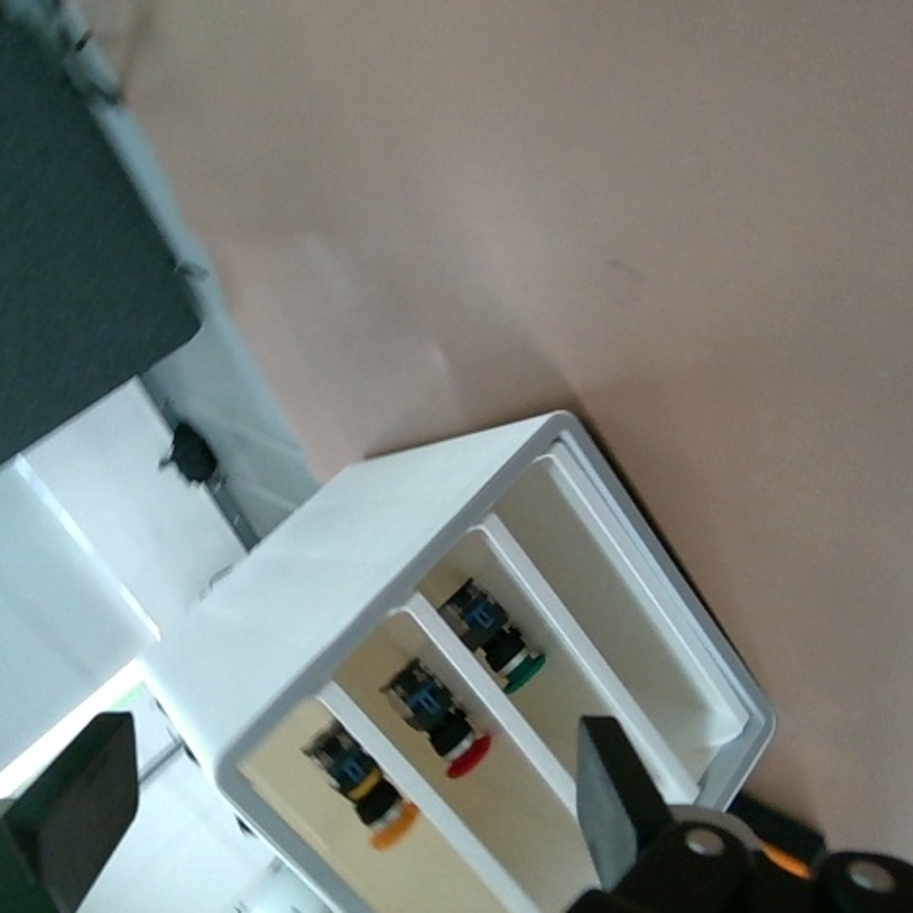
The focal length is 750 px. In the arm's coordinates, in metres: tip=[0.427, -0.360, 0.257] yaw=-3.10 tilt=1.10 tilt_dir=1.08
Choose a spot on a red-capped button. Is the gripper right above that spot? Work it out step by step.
Red-capped button: pixel (436, 718)
Spot straight below the gripper: (877, 213)
Gap right in the picture ≈ -0.056 m
Gap up in the picture ≈ -0.329 m
Picture right, in the arm's axes = (cos(yaw), sin(yaw)) = (cos(-3.10), sin(-3.10)) = (-0.999, -0.042)
Picture up, in the arm's axes = (-sin(yaw), cos(yaw)) = (0.042, -0.999)
Move = gap right * picture right + gap up * picture up = -0.056 * (-0.999, -0.042) + (-0.329) * (0.042, -0.999) = (0.042, 0.331) m
Target = tip + move = (0.427, -0.360) + (0.042, 0.331) = (0.469, -0.029) m
Length of the move = sqrt(0.042^2 + 0.331^2) = 0.334 m
Lined up (within 0.02 m)? 0.334 >= 0.02, so no
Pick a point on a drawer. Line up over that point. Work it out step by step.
Drawer: pixel (438, 884)
Spot straight below the gripper: (877, 213)
Gap right in the picture ≈ 0.010 m, ignoring height (the point only appears left of the landing spot because of the viewpoint)
Gap up in the picture ≈ -0.365 m
Picture right, in the arm's axes = (cos(yaw), sin(yaw)) = (cos(-3.10), sin(-3.10)) = (-0.999, -0.042)
Picture up, in the arm's axes = (-sin(yaw), cos(yaw)) = (0.042, -0.999)
Move = gap right * picture right + gap up * picture up = 0.010 * (-0.999, -0.042) + (-0.365) * (0.042, -0.999) = (-0.025, 0.364) m
Target = tip + move = (0.427, -0.360) + (-0.025, 0.364) = (0.402, 0.004) m
Length of the move = sqrt((-0.025)^2 + 0.364^2) = 0.365 m
Lined up already (within 0.02 m)? 0.365 >= 0.02, so no
